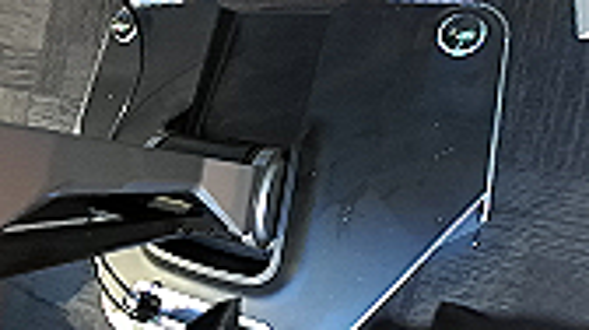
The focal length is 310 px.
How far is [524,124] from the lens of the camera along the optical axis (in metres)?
0.594

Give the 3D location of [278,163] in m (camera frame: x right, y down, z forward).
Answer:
(-0.009, -0.005, 0.371)

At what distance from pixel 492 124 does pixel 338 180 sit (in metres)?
0.195

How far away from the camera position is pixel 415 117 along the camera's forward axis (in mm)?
389

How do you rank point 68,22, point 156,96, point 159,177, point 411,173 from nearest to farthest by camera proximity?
point 159,177, point 411,173, point 156,96, point 68,22

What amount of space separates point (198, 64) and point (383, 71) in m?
0.292

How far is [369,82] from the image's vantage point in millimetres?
414

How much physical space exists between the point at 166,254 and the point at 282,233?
0.173m

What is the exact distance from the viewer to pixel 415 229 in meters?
0.366

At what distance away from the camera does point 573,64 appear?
1.892ft

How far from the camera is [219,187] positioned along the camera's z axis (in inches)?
11.10

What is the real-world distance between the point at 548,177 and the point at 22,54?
4.943ft

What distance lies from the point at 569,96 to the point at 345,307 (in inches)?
23.28

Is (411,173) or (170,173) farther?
(411,173)

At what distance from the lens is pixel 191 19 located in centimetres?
52.2

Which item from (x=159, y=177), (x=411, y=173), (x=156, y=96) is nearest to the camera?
(x=159, y=177)

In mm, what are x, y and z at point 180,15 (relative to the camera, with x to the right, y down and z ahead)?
(-183, -264, 529)

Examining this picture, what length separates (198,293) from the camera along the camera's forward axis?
0.426 m

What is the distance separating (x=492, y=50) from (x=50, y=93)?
1171mm

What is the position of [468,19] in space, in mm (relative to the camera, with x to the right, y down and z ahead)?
(228, -186, 381)

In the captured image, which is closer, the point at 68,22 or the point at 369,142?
the point at 369,142

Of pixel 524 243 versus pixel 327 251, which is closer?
pixel 327 251

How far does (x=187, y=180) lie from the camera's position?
0.816 feet
